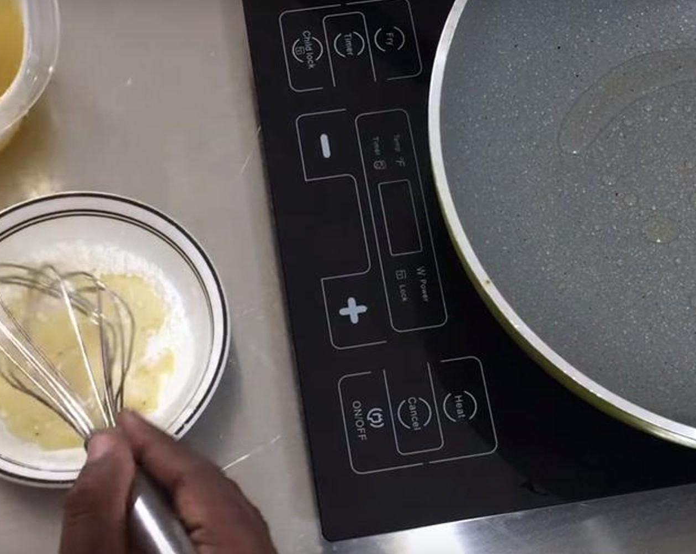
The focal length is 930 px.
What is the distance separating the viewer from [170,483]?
0.46 m

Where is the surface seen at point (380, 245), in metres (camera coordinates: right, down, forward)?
(0.02, -0.02, 0.59)

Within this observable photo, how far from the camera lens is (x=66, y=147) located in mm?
603

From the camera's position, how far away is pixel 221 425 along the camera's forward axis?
56 centimetres

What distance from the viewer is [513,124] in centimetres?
63

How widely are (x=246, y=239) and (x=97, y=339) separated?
0.11 m

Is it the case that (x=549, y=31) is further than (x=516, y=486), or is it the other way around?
(x=549, y=31)

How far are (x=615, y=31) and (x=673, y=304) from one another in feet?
0.67

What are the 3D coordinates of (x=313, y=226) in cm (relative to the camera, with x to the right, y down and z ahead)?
(-2, -3, 59)

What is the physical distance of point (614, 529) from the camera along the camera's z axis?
56 cm

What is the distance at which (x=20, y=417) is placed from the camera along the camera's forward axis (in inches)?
20.8

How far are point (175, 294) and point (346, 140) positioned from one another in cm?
15

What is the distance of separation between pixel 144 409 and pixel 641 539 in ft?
1.00

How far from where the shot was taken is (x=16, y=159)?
0.60 m

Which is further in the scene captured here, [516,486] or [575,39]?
[575,39]

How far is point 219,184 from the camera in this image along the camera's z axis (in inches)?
23.7

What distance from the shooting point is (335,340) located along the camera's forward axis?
567 millimetres

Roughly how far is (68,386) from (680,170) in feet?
1.39

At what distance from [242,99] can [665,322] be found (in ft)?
1.03

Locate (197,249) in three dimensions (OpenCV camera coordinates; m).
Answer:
(-0.09, -0.02, 0.54)
